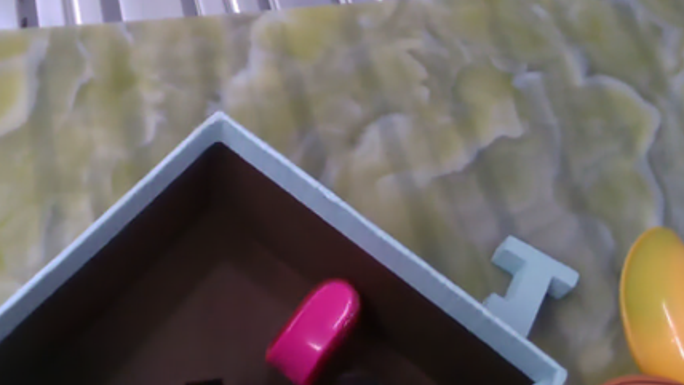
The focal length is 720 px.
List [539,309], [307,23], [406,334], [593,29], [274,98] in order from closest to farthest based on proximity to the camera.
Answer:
[406,334], [539,309], [274,98], [307,23], [593,29]

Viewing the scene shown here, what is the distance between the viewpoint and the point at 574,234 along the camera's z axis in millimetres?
345

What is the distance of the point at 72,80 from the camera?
33.1cm

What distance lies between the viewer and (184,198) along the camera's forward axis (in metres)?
0.278

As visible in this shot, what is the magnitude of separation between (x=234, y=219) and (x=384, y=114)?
0.098m

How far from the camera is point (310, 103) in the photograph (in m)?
0.352

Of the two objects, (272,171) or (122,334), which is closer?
(272,171)

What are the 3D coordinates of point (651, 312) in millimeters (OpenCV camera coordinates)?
(125, 49, 303)

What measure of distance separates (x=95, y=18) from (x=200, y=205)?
0.125 meters

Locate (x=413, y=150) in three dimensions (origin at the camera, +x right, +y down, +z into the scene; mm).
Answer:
(34, -20, 350)

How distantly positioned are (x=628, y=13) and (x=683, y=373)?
220 mm

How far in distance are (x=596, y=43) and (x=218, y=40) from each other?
20.7 centimetres

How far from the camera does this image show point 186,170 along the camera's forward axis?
262 millimetres

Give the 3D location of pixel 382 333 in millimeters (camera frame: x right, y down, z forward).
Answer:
(15, 53, 276)

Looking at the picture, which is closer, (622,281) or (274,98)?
(622,281)

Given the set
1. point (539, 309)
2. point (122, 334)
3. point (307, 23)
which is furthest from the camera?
point (307, 23)

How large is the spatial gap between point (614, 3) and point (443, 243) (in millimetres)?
196

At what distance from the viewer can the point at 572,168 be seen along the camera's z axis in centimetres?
36.2

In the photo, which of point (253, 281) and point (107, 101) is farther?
point (107, 101)

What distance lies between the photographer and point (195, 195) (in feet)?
0.939

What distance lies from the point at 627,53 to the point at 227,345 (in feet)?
0.892

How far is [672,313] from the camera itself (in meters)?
0.300

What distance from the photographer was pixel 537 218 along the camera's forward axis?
0.345 meters
